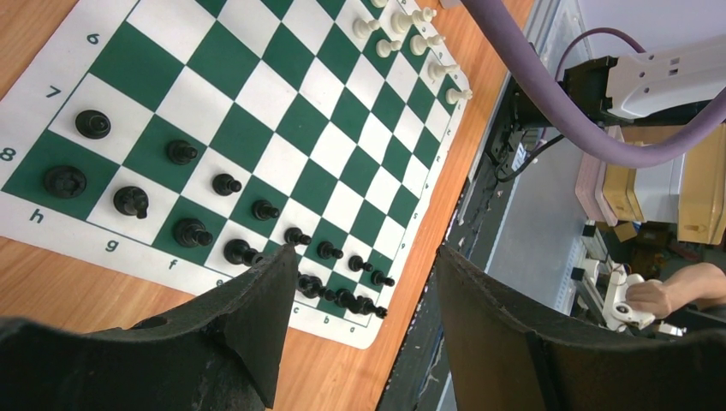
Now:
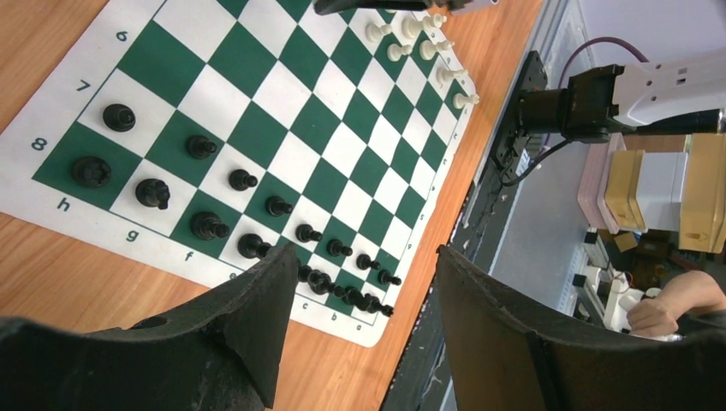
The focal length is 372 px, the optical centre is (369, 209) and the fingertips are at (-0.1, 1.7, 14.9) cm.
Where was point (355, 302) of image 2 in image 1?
[348, 305]
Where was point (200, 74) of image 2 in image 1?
[179, 76]
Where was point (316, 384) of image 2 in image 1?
[309, 388]
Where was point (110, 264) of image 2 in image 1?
[89, 275]
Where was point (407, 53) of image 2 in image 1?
[396, 49]
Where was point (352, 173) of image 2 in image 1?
[342, 174]
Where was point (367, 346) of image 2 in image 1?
[361, 348]
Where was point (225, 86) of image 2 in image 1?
[206, 88]
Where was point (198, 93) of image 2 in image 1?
[177, 96]
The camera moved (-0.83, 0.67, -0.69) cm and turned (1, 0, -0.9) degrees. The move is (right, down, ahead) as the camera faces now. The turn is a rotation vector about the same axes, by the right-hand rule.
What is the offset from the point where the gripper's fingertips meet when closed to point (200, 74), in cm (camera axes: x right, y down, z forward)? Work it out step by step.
Same point in image 1: (179, 76)
Lens distortion: small
With the camera's turn undone = (179, 76) rotated by (-1, 0, 0.9) degrees = (182, 80)
Shift in x = 182 - 200 = -18 px
Pixels from centre = 182 - 369 = -187 px
Depth = (focal length · move right - pixels from centre · move ahead) / shift = (372 · (-0.83) - (-187) · (-0.69)) / (-18) = (-308.76 - 129.03) / (-18) = -437.79 / (-18) = 24.3 cm
Right of the camera = (x - centre x) · depth / focal length = (200 - 369) · 24.3 / 372 = -11.0 cm
Down from the camera = (y - centre y) · depth / focal length = (74 - 209) · 24.3 / 372 = -8.8 cm
Offset = (right, down, depth) - fingertips = (-11.0, -8.8, 24.3) - (-0.1, 1.7, 14.9) = (-10.9, -10.5, 9.4) cm
If I closed now, would that point be between the fingertips? no
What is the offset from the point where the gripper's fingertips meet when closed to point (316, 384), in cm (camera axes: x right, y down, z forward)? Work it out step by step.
Same point in image 1: (309, 388)
Lens distortion: small
With the camera's turn undone = (309, 388) rotated by (-1, 0, 0.9) degrees = (306, 395)
Shift in y = 395 - 384 = 11 px
Pixels from centre = 395 - 209 = 186 px
Depth = (focal length · move down - pixels from centre · move ahead) / shift = (372 · 0.67 - 186 · (-0.69)) / 11 = (249.24 - (-128.34)) / 11 = 377.58 / 11 = 34.3 cm
Right of the camera ≈ -4.9 cm
Down from the camera ≈ 16.3 cm
Offset = (right, down, depth) - fingertips = (-4.9, 16.3, 34.3) - (-0.1, 1.7, 14.9) = (-4.8, 14.6, 19.4) cm
If I closed now, would that point be between the fingertips? no
